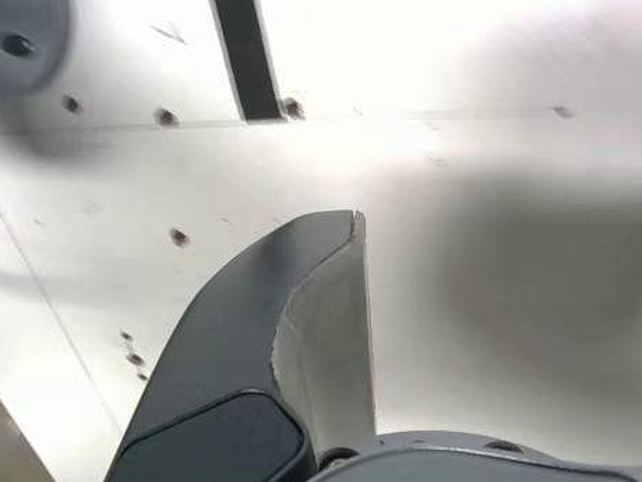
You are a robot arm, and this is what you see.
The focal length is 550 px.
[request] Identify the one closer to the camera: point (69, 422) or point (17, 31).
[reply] point (17, 31)
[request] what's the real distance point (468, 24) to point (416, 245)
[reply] about 100 millimetres
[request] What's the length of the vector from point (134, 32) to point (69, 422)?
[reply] about 331 millimetres
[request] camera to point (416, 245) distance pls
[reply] about 258 millimetres
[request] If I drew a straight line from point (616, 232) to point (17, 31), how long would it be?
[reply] about 270 millimetres
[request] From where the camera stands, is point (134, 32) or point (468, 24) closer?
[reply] point (468, 24)
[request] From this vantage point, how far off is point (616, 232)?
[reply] about 223 millimetres
